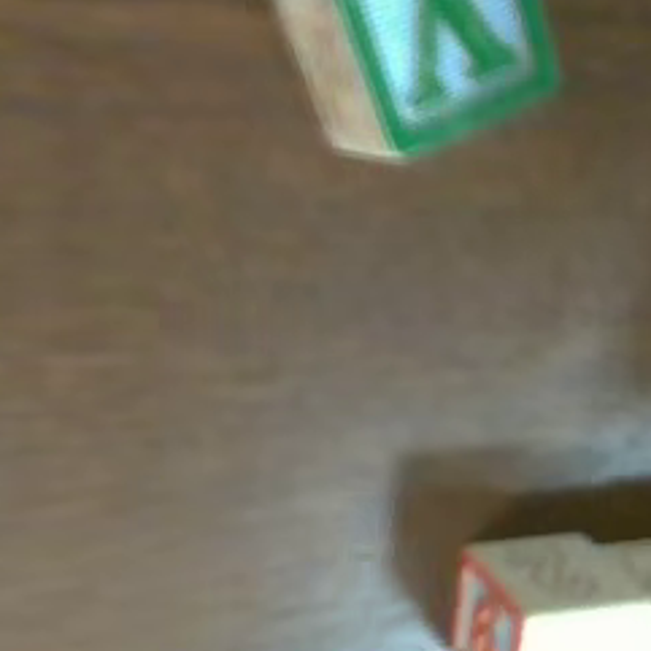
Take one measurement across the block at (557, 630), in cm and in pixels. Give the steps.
True size ~ 4.3 cm
Edge pixels: (452, 641), (648, 622)
Size in pixels = sqrt((648 - 452)**2 + (641 - 622)**2) = 197 px
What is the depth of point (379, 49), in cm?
12.5
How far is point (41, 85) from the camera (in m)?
0.142
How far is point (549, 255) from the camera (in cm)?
17.9
